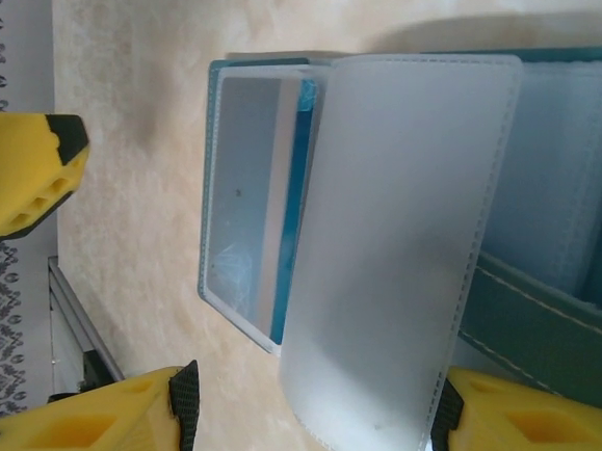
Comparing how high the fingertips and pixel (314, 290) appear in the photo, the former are lower.
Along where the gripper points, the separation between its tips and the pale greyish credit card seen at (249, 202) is 67 mm.
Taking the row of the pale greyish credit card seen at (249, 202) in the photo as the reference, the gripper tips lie below it.
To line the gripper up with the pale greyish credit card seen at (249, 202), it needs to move 22 mm left.
